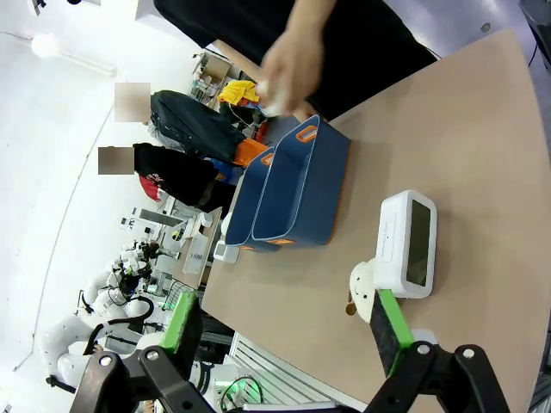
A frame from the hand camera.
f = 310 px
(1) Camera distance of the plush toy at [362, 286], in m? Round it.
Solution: roughly 0.43 m
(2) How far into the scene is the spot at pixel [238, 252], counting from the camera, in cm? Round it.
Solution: roughly 106 cm
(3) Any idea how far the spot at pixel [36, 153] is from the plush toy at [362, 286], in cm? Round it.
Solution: roughly 547 cm
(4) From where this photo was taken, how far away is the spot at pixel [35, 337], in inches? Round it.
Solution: roughly 147 in
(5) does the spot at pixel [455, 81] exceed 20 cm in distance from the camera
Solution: yes
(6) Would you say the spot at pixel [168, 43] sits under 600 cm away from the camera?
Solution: yes
